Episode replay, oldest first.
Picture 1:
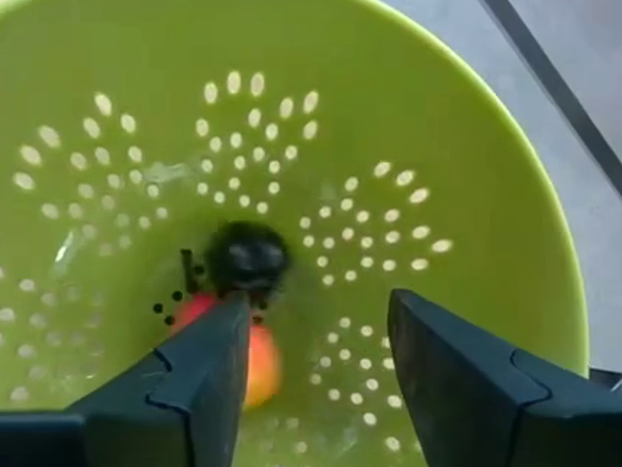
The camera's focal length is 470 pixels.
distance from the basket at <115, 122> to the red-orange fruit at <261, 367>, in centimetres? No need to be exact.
8

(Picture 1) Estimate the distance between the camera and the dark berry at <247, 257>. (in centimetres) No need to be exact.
15

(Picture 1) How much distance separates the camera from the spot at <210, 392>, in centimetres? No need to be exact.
7

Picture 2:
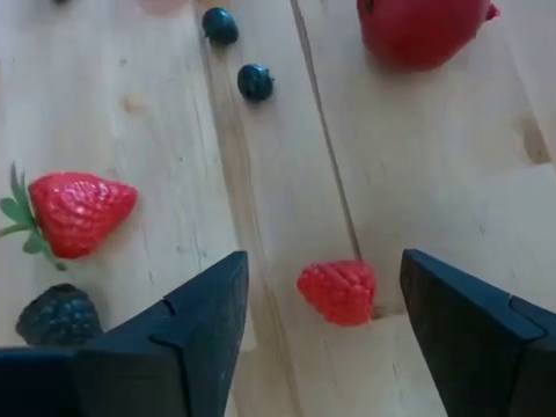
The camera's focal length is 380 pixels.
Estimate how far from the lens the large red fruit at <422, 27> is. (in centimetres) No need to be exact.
13

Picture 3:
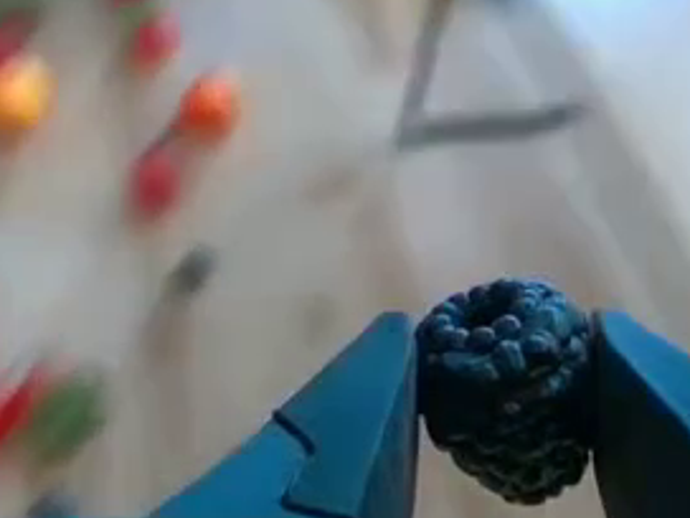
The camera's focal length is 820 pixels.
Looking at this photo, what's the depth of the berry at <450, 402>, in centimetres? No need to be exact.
10

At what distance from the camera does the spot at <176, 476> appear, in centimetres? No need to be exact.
34

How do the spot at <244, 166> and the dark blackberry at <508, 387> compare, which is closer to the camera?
dark blackberry at <508, 387>

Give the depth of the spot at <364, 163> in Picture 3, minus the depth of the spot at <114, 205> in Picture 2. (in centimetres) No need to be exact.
31

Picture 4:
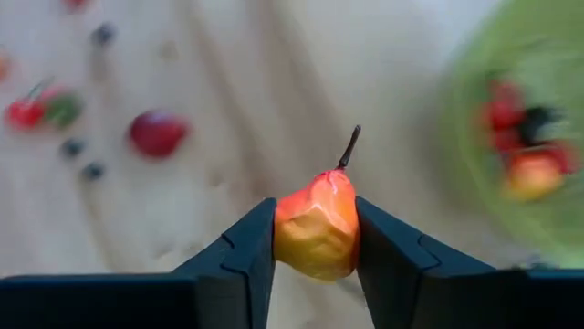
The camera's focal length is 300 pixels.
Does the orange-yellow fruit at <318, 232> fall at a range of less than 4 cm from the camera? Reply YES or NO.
NO.

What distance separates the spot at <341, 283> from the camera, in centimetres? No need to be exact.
33

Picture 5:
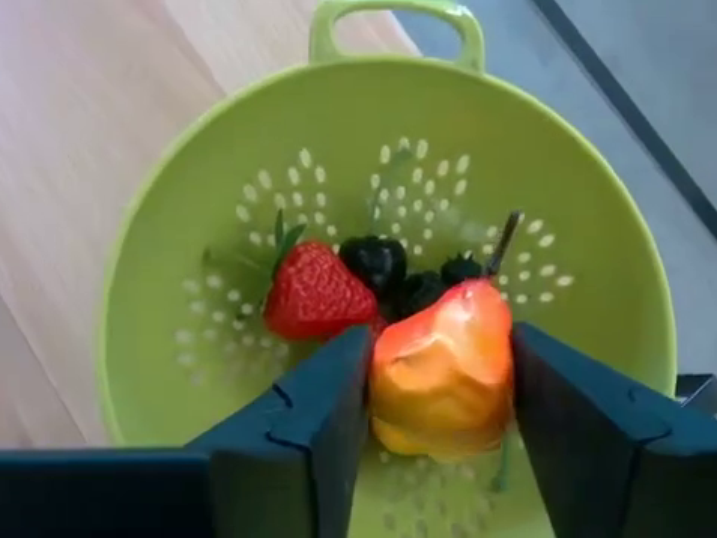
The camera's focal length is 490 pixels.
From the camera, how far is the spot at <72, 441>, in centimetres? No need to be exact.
30

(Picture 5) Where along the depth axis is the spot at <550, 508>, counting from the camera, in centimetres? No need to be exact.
9

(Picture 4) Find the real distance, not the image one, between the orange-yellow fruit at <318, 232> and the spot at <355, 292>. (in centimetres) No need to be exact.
28

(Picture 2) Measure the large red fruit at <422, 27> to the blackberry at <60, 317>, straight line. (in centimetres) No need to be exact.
16

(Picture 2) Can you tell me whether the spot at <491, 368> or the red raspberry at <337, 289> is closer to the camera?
spot at <491, 368>

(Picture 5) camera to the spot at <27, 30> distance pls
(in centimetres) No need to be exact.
21

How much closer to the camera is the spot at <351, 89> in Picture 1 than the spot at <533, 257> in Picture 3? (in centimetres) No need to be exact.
29

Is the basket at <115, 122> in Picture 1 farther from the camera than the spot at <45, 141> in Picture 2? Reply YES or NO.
NO.

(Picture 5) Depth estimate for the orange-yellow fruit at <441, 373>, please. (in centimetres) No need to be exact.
9

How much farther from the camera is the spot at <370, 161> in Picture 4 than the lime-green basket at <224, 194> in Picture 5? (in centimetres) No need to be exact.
21

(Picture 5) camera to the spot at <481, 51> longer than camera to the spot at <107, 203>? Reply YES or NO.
NO.

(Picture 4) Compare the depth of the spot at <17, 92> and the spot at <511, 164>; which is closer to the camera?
spot at <511, 164>

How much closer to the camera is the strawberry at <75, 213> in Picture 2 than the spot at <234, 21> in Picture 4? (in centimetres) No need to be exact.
21

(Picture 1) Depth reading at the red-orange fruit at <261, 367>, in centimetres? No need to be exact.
14

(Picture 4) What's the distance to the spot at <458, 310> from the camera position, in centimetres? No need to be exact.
5

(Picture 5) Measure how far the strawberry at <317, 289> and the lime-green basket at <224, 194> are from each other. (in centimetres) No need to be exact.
4

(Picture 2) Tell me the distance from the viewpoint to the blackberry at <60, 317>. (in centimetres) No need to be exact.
13

